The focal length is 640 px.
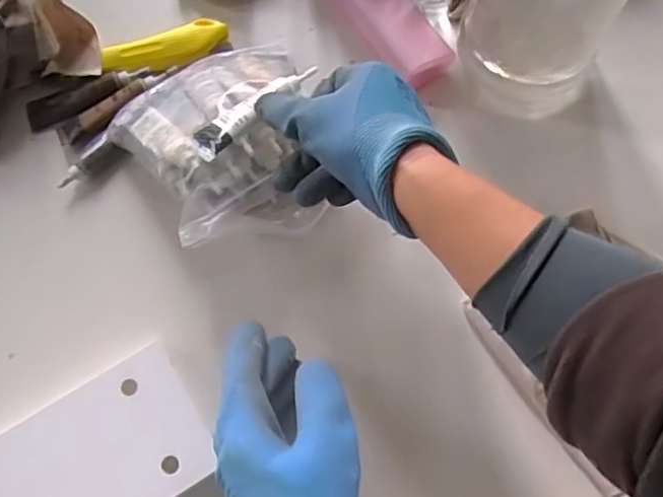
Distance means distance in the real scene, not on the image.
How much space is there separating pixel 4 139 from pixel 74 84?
0.07m

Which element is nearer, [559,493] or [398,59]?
[559,493]

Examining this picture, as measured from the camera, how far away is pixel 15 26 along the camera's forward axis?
497 millimetres

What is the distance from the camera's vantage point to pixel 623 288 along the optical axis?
0.28 m

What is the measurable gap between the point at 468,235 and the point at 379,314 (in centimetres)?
15.0

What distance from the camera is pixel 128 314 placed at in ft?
1.54

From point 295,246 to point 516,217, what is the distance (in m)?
0.20

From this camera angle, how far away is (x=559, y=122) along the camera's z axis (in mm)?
522

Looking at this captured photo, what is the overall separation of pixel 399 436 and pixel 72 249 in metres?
0.28

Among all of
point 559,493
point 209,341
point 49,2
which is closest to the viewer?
point 559,493

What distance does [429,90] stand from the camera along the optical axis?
1.784 ft

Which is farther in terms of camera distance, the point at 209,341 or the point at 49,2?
the point at 49,2

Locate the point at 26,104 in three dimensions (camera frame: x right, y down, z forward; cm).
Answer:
(-25.9, -12.2, 53.0)

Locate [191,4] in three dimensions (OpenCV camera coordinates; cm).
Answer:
(-12.6, -22.0, 57.0)

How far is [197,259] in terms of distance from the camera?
1.574 feet

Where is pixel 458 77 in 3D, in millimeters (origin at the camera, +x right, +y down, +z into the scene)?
(105, -142, 541)

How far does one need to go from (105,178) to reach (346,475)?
30.8 cm

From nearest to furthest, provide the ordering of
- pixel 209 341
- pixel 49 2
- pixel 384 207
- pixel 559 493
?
1. pixel 384 207
2. pixel 559 493
3. pixel 209 341
4. pixel 49 2

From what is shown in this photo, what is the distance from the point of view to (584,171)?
50.1 centimetres

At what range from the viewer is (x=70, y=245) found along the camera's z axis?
48.9 centimetres

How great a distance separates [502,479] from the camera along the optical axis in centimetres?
41.8

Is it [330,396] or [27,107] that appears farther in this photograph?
[27,107]

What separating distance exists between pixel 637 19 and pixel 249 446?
0.49m
